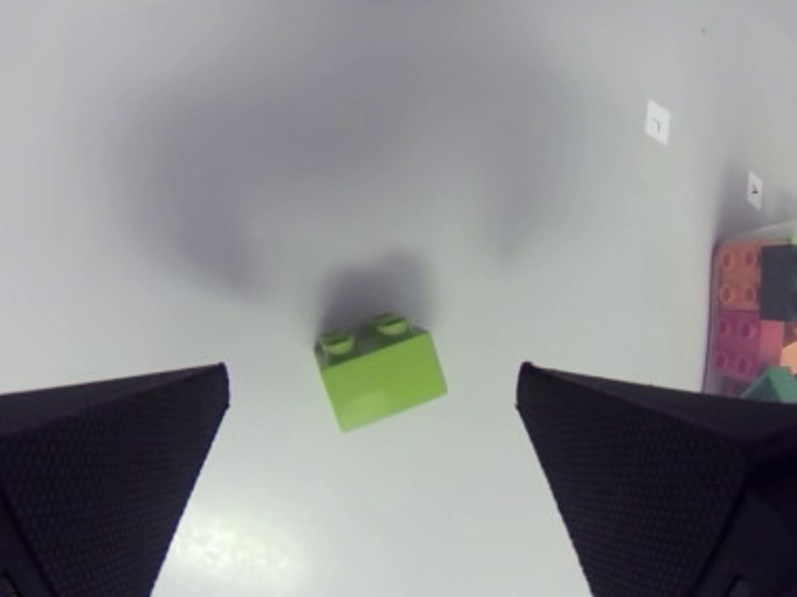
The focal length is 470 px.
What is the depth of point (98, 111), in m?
0.139
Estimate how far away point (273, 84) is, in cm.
15.1
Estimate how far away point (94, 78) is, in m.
0.138
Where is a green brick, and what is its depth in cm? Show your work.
Pixel: (379, 373)
Edge pixels: (326, 385), (434, 349)
Apparent size = √((434 − 326)² + (385 − 349)²) = 114 px
True size ≈ 3.1 cm
Distance from the camera = focal length × true size / apparent size = 470 × 3.1 / 114 = 12.8 cm
